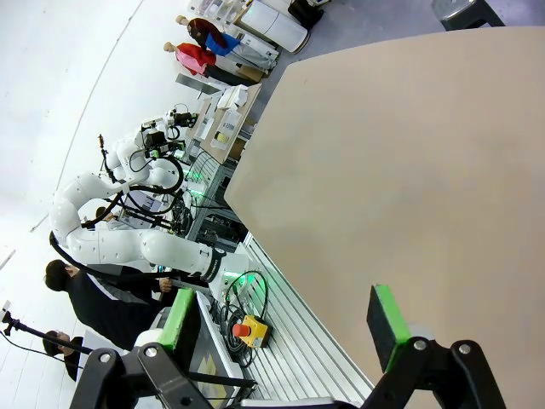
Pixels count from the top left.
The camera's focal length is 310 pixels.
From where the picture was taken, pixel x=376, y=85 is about 61.1 centimetres away.
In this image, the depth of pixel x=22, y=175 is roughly 381.4 centimetres.
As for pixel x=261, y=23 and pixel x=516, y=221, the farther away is pixel x=261, y=23.
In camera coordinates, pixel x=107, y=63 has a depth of 399.4 centimetres.
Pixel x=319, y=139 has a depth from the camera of 73.4 centimetres.
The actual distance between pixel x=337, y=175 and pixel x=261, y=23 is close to 370.5 centimetres.
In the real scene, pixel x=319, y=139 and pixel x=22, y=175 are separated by 522.3 centimetres, point to point.
